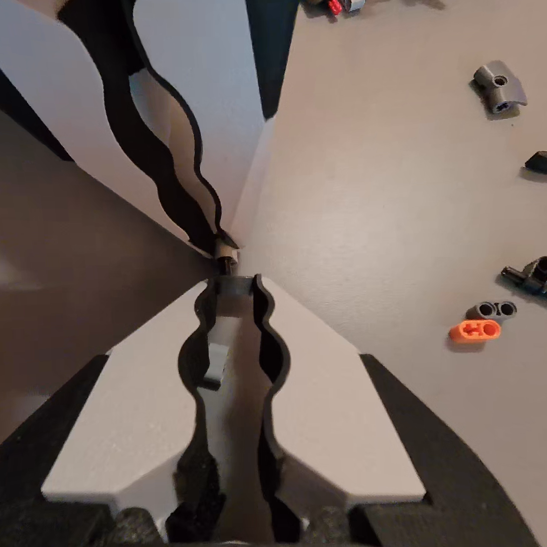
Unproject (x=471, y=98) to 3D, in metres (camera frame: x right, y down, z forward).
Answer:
(0.094, -0.083, 0.207)

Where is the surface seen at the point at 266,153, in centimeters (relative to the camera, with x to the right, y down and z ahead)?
(-0.3, -3.5, 11.8)

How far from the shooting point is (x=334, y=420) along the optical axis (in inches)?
2.96

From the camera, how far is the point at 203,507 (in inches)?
5.02

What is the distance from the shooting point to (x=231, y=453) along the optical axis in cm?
13.6

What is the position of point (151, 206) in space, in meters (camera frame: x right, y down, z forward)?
(-0.043, -0.022, 0.127)

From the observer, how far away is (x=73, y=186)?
0.18m

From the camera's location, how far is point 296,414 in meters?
0.07

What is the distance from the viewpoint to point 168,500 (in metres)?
0.06

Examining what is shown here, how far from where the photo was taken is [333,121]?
19.9 centimetres

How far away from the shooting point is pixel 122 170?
0.381ft

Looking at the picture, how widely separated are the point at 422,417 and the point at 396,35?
212 mm

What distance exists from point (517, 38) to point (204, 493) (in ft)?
0.87

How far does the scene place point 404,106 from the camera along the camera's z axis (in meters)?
0.20

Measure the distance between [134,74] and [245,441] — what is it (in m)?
0.14
